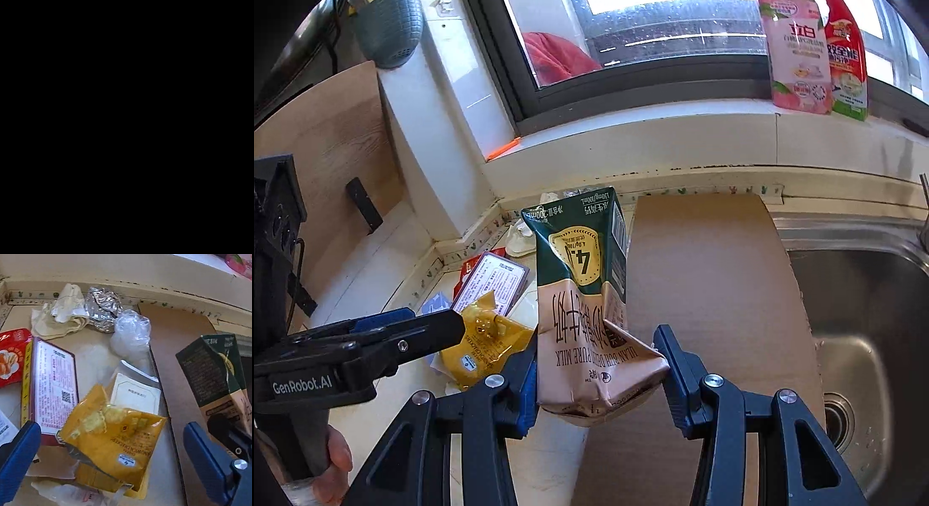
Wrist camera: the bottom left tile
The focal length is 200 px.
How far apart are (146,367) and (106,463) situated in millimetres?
161

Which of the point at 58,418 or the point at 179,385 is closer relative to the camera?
the point at 58,418

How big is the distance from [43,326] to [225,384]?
0.722 ft

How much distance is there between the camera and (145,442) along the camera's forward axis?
0.140 m

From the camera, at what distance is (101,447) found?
0.411ft

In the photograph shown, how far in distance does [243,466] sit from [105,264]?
31.7cm

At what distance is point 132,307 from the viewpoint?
0.328 metres

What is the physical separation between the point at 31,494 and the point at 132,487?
0.315ft

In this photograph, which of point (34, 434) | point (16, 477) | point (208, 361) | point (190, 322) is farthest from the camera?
point (190, 322)

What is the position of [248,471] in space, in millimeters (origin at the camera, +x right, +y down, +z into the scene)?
(52, 39, 66)

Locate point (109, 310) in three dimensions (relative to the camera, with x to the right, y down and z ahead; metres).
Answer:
(-0.023, -0.097, 0.265)

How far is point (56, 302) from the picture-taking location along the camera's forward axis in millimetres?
253

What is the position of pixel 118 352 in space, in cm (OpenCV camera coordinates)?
(-1.0, -3.6, 25.4)

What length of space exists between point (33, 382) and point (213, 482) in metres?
0.150

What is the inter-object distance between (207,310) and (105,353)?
24.8cm

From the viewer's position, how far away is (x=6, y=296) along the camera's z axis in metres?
0.268

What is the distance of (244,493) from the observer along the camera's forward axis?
5.5 centimetres

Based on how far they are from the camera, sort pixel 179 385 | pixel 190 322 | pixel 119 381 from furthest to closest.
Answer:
pixel 190 322 → pixel 179 385 → pixel 119 381

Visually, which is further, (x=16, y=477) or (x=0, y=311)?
(x=0, y=311)

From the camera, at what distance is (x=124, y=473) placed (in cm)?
12.4

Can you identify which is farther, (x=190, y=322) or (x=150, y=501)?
(x=190, y=322)

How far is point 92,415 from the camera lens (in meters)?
0.135

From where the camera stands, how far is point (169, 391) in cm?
24.0
